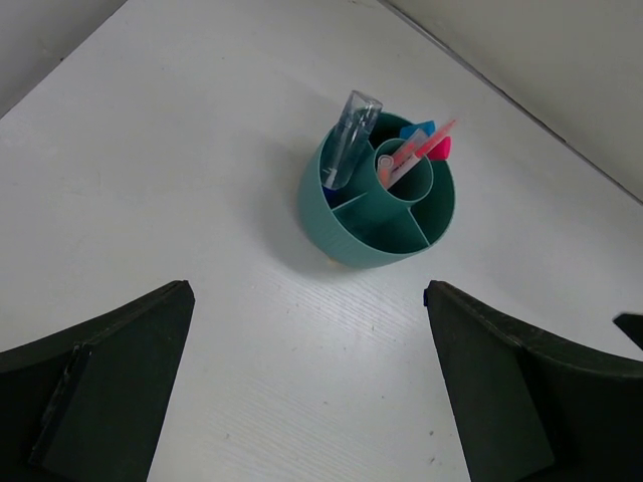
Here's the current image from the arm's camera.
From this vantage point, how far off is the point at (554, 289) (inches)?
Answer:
It's 21.1 in away.
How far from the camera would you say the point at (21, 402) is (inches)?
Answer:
2.6 in.
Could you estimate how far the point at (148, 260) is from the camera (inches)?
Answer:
Looks like 14.6 in.
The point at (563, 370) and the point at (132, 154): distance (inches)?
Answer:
Just about 16.3 in.
